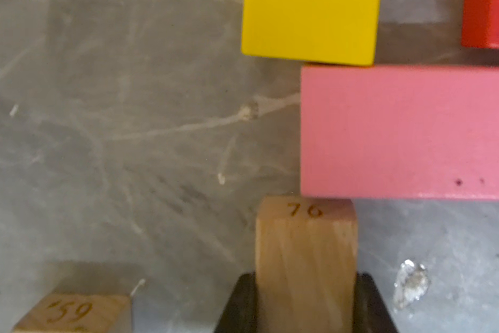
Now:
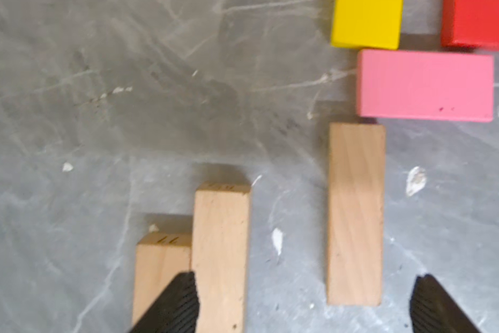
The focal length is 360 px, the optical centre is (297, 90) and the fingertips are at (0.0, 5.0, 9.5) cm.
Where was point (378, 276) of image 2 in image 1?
out of view
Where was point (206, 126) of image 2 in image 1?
[43, 200]
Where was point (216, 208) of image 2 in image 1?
out of view
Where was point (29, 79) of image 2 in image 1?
out of view
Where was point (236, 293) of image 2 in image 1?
out of view
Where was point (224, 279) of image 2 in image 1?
out of view
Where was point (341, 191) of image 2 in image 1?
[273, 330]
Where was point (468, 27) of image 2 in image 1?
out of view
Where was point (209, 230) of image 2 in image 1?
out of view
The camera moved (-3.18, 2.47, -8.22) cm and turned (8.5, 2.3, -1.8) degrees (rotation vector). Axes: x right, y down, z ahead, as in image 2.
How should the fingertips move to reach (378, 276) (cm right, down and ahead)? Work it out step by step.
In image 1: out of view, so can't triangulate
Estimated depth ≈ 16.0 cm
Right of the camera ≈ 3.6 cm
Down from the camera ≈ 7.8 cm
From the fingertips = (right, down, depth) − fingertips = (3.6, 7.8, 16.0) − (0.0, 5.0, 9.5) = (3.6, 2.8, 6.5) cm
Would closing now pinch that exact spot? no
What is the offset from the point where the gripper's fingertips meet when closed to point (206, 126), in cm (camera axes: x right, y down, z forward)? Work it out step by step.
In image 1: (43, 200)
Lens distortion: small
Without the rotation = (43, 200) rotated by (-8.5, -2.3, 1.8) degrees = (0, 257)
Parallax in x = 0 − 206 = -206 px
Pixels from centre = 0 − 297 = -297 px
Depth = (focal length × move right − pixels from centre × move ahead) / parallax = (360 × (-3.18) − (-297) × (-8.22)) / (-206) = (-1144.8 − 2441.34) / (-206) = -3586.14 / (-206) = 17.4 cm
Right of the camera = (x − centre x) × depth / focal length = (206 − 297) × 17.4 / 360 = -4.4 cm
Down from the camera = (y − centre y) × depth / focal length = (126 − 90) × 17.4 / 360 = 1.7 cm
From the fingertips = (right, down, depth) − fingertips = (-4.4, 1.7, 17.4) − (0.0, 5.0, 9.5) = (-4.4, -3.3, 7.9) cm
Would closing now pinch that exact spot? no
